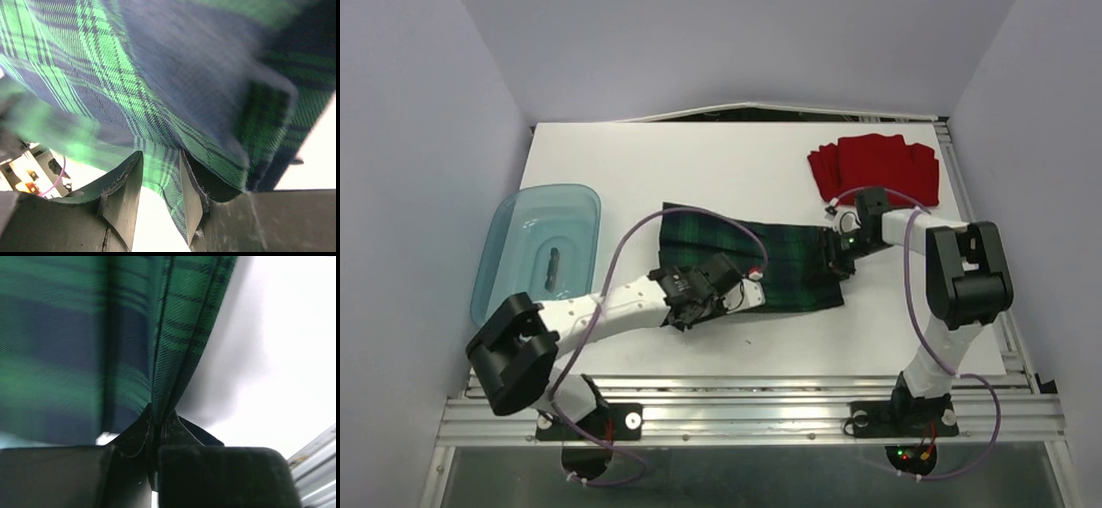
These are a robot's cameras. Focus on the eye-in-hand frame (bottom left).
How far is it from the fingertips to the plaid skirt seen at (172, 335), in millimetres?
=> 61 mm.
